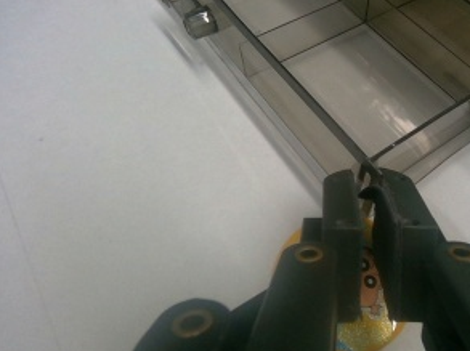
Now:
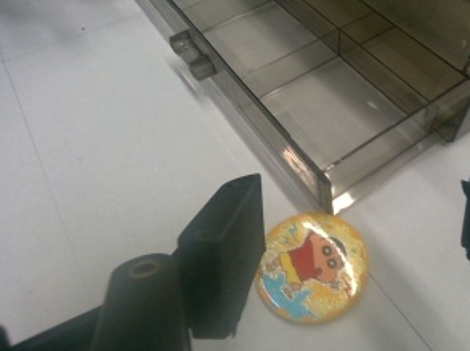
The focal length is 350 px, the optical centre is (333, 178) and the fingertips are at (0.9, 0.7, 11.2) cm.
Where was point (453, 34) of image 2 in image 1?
out of view
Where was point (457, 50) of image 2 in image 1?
out of view
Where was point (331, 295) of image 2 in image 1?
[370, 324]
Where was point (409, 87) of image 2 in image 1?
[462, 62]
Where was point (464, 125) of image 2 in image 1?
out of view
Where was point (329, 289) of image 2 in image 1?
[368, 315]
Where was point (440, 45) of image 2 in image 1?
out of view
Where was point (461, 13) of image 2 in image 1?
out of view
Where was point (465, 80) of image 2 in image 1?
out of view
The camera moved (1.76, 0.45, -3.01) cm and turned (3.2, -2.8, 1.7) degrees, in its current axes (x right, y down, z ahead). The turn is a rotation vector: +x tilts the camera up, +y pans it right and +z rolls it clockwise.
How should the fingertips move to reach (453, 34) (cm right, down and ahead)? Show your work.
Same point in image 1: out of view, so can't triangulate
Depth ≈ 13.8 cm
Right of the camera = (x - centre x) × depth / focal length = (453 - 333) × 13.8 / 350 = 4.7 cm
Down from the camera = (y - centre y) × depth / focal length = (34 - 178) × 13.8 / 350 = -5.7 cm
From the fingertips = (right, down, depth) - fingertips = (4.7, -5.7, 13.8) - (0.9, 0.7, 11.2) = (3.8, -6.4, 2.6) cm
Would closing now pinch that exact spot? no
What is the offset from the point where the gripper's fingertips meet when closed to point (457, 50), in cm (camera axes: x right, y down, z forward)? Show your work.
Same point in image 1: out of view, so can't triangulate
Depth ≈ 14.0 cm
Right of the camera = (x - centre x) × depth / focal length = (457 - 333) × 14.0 / 350 = 5.0 cm
Down from the camera = (y - centre y) × depth / focal length = (50 - 178) × 14.0 / 350 = -5.1 cm
From the fingertips = (right, down, depth) - fingertips = (5.0, -5.1, 14.0) - (0.9, 0.7, 11.2) = (4.1, -5.8, 2.8) cm
Would closing now pinch that exact spot? no
